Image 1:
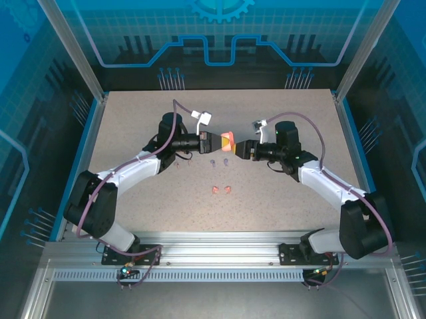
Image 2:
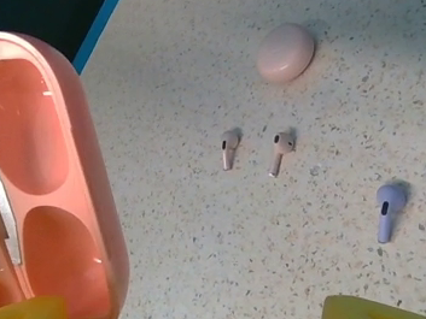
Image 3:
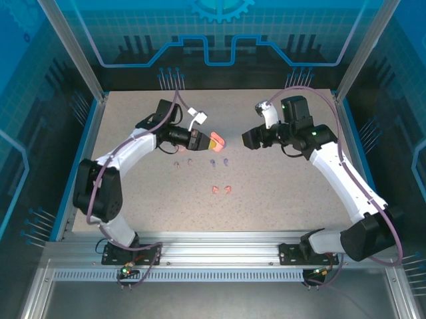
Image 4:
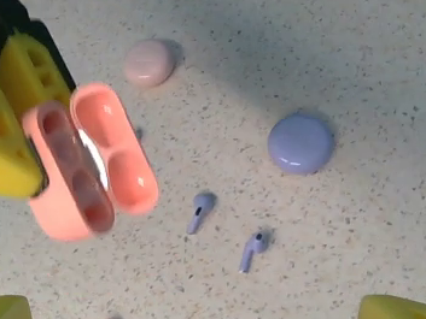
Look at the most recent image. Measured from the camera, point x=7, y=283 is forty centimetres away.
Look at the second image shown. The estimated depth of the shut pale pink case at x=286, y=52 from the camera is thirty-six centimetres.
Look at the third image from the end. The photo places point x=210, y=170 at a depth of forty centimetres.
